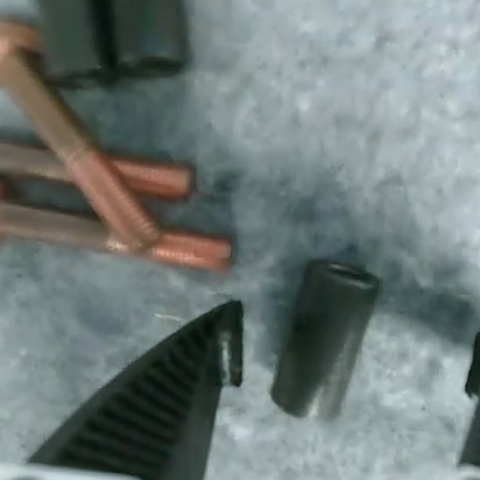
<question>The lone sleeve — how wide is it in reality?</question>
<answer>0.016 m</answer>
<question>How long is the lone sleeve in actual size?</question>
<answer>0.036 m</answer>
